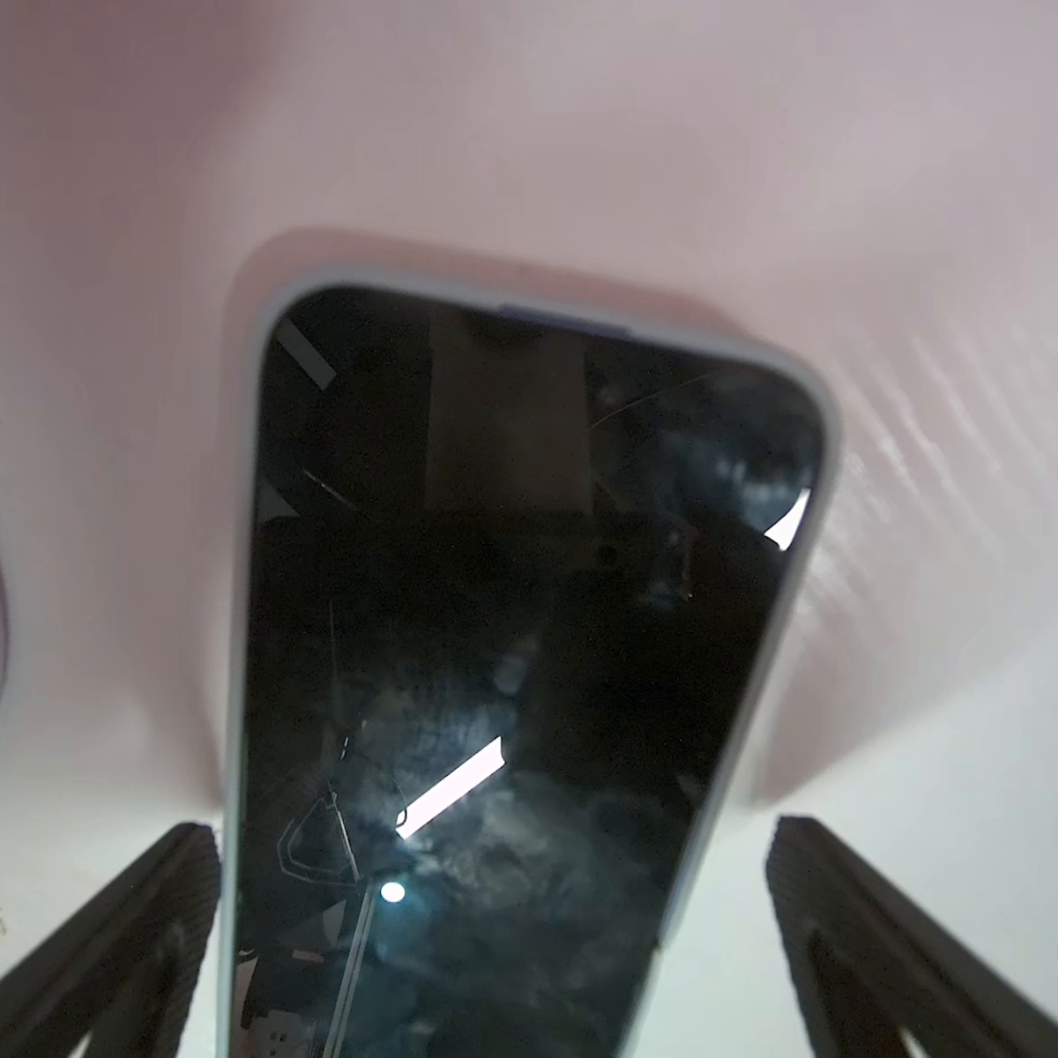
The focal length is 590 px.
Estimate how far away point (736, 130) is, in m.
0.07
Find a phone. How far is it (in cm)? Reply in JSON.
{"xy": [540, 482], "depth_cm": 7.8}
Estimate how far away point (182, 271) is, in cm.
8.0
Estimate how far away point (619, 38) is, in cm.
6.9
